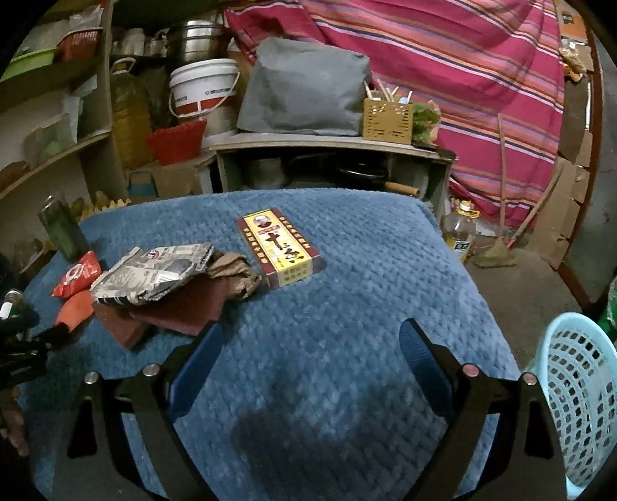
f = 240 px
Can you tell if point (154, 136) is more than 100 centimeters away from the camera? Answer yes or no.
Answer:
no
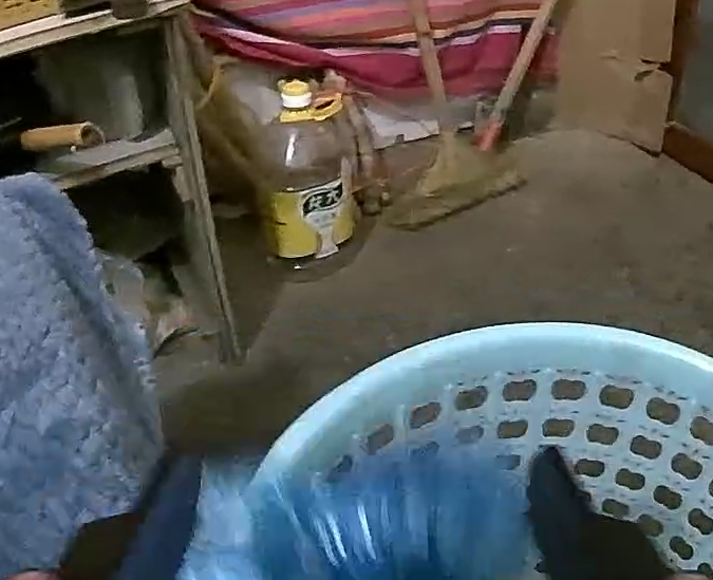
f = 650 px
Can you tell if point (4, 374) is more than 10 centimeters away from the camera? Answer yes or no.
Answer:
yes
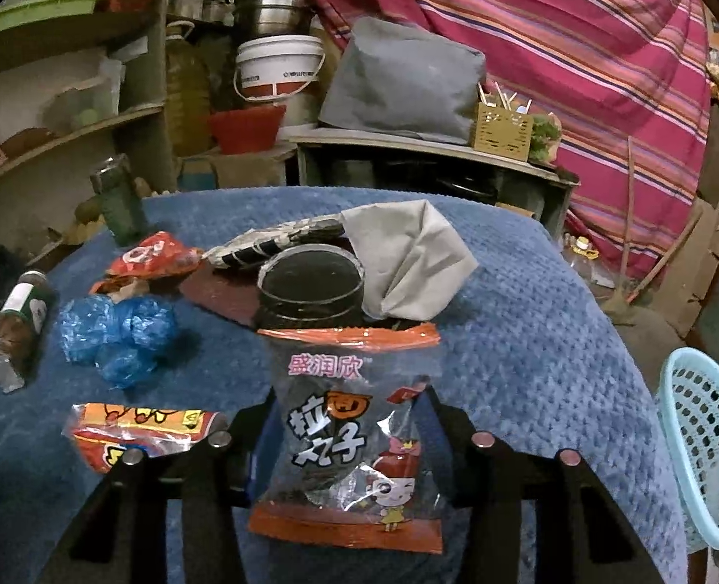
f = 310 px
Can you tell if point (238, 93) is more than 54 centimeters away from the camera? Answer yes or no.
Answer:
yes
